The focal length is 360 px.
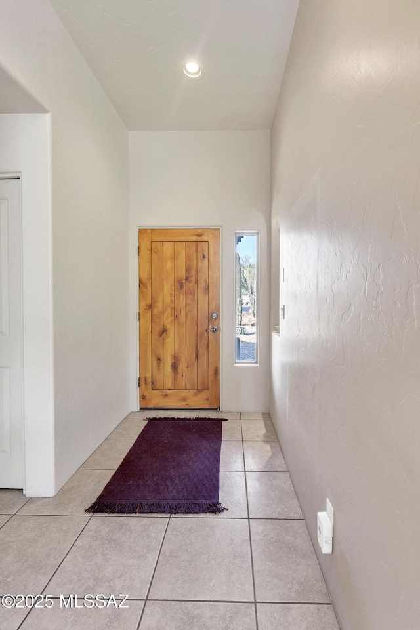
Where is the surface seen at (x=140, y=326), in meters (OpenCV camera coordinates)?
(-0.74, 0.12, 3.83)

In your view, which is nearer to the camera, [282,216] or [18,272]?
[18,272]

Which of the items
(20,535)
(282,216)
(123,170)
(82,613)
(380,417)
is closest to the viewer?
(380,417)

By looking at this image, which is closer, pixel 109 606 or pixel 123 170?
pixel 109 606

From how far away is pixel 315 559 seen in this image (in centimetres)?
162

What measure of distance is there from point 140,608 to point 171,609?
118mm

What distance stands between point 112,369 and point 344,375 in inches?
95.1

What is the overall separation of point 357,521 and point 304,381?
0.86 meters

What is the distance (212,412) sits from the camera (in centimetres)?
377

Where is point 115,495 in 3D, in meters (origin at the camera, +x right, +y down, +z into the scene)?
(-0.57, 1.09, 2.15)

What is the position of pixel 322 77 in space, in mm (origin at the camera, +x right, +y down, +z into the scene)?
(489, -1033, 1552)

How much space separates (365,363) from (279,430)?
6.44ft

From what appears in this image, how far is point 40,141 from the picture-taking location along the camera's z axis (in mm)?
2062

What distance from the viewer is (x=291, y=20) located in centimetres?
221

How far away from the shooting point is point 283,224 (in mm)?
2676

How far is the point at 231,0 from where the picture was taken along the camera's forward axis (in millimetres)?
2066

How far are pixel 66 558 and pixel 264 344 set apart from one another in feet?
8.36

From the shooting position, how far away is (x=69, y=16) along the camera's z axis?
2182 millimetres

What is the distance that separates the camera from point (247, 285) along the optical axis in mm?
3795

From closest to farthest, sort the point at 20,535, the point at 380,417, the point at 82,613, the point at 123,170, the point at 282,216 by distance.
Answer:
the point at 380,417 → the point at 82,613 → the point at 20,535 → the point at 282,216 → the point at 123,170

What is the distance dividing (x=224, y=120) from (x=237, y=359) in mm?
2399

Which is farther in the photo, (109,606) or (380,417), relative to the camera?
(109,606)

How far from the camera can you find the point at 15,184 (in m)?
2.12
